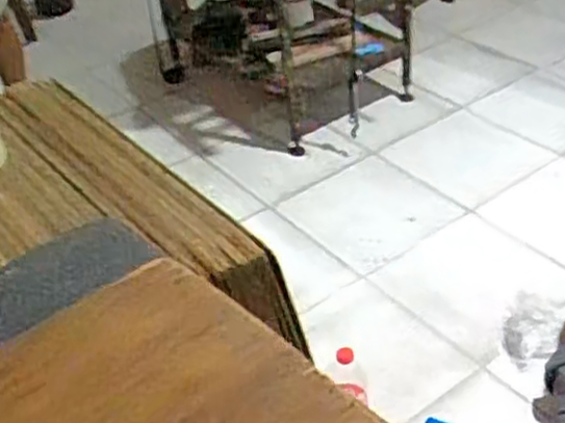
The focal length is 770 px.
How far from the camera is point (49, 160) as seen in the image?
3.381 ft

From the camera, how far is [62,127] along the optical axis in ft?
3.49

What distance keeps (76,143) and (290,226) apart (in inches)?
43.49

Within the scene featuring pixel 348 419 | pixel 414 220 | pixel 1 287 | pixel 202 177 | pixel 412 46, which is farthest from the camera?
pixel 412 46

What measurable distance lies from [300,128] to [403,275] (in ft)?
2.41

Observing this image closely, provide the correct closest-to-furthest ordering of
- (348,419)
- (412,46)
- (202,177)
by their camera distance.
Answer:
1. (348,419)
2. (202,177)
3. (412,46)

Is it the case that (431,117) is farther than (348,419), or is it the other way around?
(431,117)

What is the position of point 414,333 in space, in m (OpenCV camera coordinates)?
(0.304, 0.280, 1.751)

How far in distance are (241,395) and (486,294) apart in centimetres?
129.9

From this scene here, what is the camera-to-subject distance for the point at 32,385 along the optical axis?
68.7cm

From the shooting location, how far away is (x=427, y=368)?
5.517 feet

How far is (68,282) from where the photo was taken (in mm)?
812

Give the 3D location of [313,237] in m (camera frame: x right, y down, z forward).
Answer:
(0.083, 0.069, 2.033)

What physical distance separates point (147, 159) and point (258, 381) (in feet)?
1.31

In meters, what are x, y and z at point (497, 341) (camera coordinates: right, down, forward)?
(0.490, 0.296, 1.727)

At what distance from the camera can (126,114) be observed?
263.4cm

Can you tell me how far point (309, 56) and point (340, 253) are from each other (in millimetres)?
741

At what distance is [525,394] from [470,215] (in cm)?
62.0

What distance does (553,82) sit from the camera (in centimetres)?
262.8

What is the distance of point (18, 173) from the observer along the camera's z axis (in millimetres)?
1015

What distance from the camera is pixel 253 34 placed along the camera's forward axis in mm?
2512

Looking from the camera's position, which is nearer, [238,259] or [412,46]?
[238,259]

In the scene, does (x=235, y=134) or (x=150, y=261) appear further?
(x=235, y=134)
